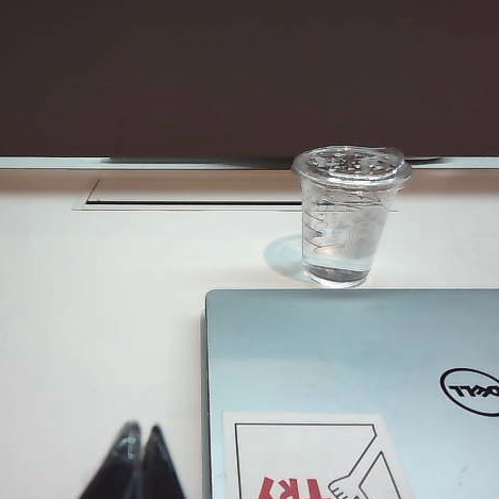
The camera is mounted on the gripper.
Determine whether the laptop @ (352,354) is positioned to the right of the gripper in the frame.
yes
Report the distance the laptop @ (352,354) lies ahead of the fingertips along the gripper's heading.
about 18.9 centimeters
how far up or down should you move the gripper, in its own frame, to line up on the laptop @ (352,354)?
down: 14.3 centimeters
